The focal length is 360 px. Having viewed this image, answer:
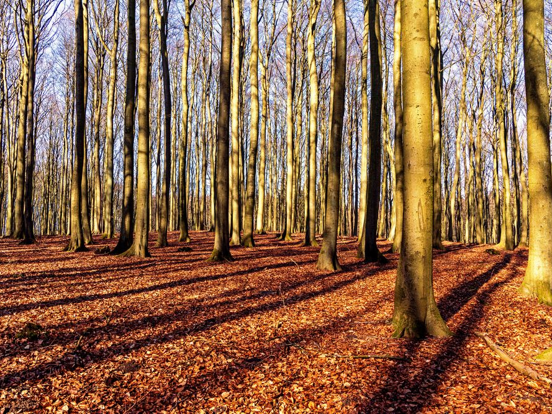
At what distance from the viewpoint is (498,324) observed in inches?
192

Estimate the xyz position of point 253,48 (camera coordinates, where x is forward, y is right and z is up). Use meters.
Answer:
(13.96, -0.86, 6.09)

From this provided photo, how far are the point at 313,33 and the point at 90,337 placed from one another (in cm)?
1469

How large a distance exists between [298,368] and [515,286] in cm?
516

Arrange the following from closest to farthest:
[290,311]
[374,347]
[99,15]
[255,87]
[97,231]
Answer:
1. [374,347]
2. [290,311]
3. [255,87]
4. [99,15]
5. [97,231]

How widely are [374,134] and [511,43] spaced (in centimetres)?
1433

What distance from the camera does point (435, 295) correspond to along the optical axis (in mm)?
6576

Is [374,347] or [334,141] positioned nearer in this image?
[374,347]

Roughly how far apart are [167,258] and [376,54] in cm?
842

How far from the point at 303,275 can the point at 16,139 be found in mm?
25887

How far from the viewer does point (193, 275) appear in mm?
8181

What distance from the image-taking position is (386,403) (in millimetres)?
3055

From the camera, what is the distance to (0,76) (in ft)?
69.4

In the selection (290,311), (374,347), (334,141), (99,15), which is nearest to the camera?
(374,347)

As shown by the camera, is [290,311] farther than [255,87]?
No

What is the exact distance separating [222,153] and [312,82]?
5.33 m

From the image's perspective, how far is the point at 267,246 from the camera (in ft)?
46.4

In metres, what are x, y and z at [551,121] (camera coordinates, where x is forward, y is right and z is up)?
(25.28, 18.92, 5.84)

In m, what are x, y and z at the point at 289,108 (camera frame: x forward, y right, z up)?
(17.28, 0.64, 4.69)

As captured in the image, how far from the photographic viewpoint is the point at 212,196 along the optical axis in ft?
74.2

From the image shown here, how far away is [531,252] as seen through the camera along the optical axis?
601 centimetres

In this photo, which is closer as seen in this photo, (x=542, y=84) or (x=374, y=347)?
(x=374, y=347)

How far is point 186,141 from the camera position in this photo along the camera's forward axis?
623 inches
